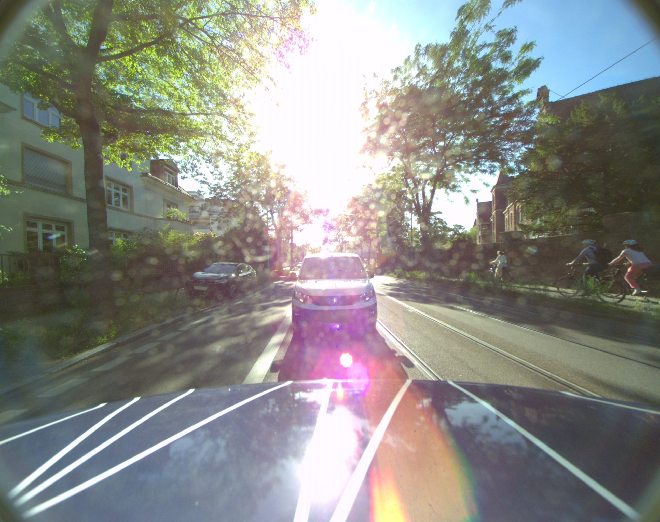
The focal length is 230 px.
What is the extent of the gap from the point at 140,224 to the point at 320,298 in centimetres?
1914

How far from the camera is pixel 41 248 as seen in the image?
36.8 ft

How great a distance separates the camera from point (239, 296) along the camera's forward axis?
1182 centimetres

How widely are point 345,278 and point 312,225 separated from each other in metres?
33.3

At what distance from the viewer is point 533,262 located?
11.3 meters

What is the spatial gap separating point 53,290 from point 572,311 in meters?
15.3

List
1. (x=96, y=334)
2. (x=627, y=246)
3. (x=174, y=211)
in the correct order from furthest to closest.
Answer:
(x=174, y=211) → (x=627, y=246) → (x=96, y=334)

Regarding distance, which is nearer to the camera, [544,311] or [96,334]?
[96,334]

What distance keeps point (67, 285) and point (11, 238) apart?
5.39m

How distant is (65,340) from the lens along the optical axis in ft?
14.9

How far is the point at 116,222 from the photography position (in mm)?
15084

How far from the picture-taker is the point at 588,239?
8913 millimetres

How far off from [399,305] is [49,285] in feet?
36.7

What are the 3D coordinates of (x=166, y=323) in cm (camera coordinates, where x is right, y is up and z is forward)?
(-451, -164, 635)

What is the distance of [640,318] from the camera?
551 cm

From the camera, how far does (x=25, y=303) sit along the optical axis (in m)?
6.45

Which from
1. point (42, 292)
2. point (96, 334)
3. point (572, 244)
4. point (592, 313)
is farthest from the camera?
point (572, 244)

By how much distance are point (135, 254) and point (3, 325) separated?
522cm

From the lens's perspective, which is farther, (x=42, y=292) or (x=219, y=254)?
(x=219, y=254)

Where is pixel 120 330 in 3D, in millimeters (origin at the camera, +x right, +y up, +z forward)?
(-4812, -1513, 5283)

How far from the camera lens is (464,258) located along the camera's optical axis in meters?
16.7

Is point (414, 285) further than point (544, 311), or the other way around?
point (414, 285)

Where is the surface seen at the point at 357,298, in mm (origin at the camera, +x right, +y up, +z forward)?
(496, -666, 4381)
